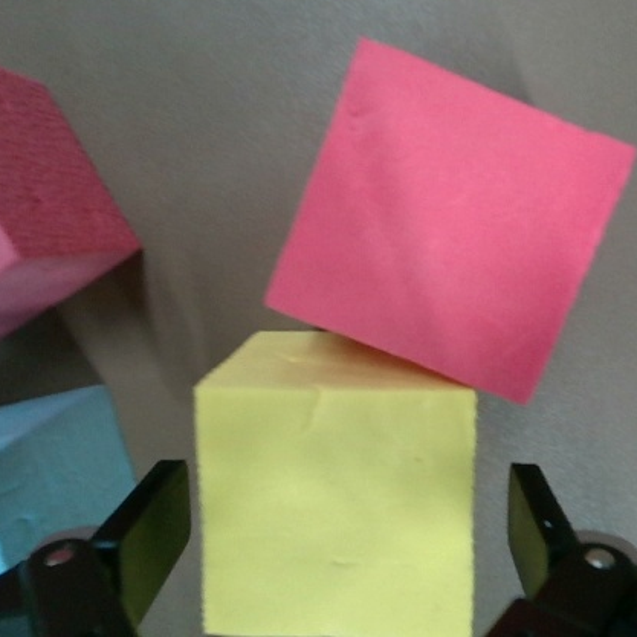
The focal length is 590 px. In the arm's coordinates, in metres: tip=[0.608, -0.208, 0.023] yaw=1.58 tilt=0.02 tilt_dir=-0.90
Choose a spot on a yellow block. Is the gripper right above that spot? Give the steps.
Yellow block: pixel (338, 446)
Spot straight below the gripper: (348, 500)
Error right in the picture ≈ 0.001 m
Error up in the picture ≈ 0.028 m
Picture right, in the arm's axes = (cos(yaw), sin(yaw)) = (cos(1.58), sin(1.58)) = (-0.009, 1.000)
Picture up, in the arm's axes = (-sin(yaw), cos(yaw)) = (-1.000, -0.009)
Move = error right × picture right + error up × picture up = 0.001 × (-0.009, 1.000) + 0.028 × (-1.000, -0.009) = (-0.028, 0.001) m
Target = tip + move = (0.608, -0.208) + (-0.028, 0.001) = (0.580, -0.207) m
Length of the move = √((-0.028)² + 0.001²) = 0.028 m
Lined up (within 0.02 m)? 0.028 ≥ 0.02, so no
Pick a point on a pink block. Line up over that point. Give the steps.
Pink block: pixel (457, 208)
Spot straight below the gripper: (348, 500)
Error right in the picture ≈ 0.028 m
Error up in the picture ≈ 0.080 m
Picture right, in the arm's axes = (cos(yaw), sin(yaw)) = (cos(1.58), sin(1.58)) = (-0.009, 1.000)
Picture up, in the arm's axes = (-sin(yaw), cos(yaw)) = (-1.000, -0.009)
Move = error right × picture right + error up × picture up = 0.028 × (-0.009, 1.000) + 0.080 × (-1.000, -0.009) = (-0.080, 0.027) m
Target = tip + move = (0.608, -0.208) + (-0.080, 0.027) = (0.528, -0.181) m
Length of the move = √((-0.080)² + 0.027²) = 0.084 m
Lined up before the move (within 0.02 m)? 0.084 ≥ 0.02, so no
